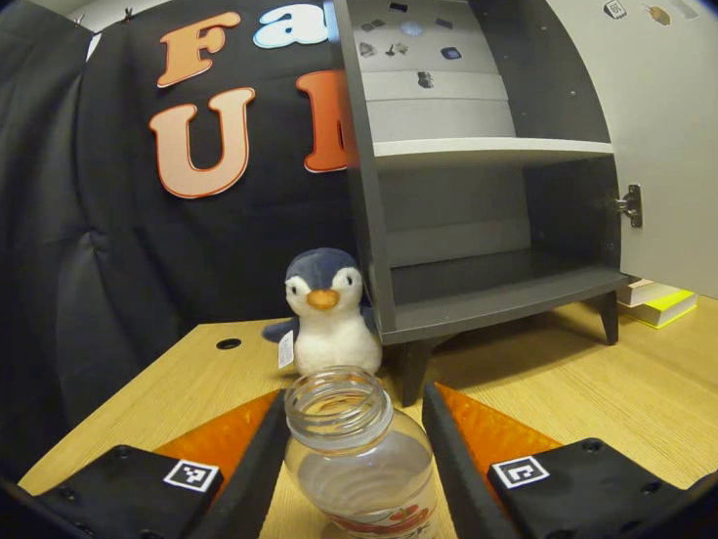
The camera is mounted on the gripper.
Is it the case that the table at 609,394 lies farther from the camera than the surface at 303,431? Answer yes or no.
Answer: yes
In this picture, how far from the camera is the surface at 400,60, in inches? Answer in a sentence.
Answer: The surface at 400,60 sits 21.1 in from the camera.
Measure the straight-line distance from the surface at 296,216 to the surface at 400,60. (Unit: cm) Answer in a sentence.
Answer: A string stretched from the surface at 296,216 to the surface at 400,60 would measure 50.4 cm.
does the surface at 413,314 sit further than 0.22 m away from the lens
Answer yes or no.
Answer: yes
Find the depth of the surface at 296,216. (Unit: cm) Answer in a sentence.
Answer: From the viewpoint of this photo, the surface at 296,216 is 79.2 cm away.
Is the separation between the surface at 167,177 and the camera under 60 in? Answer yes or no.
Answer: yes
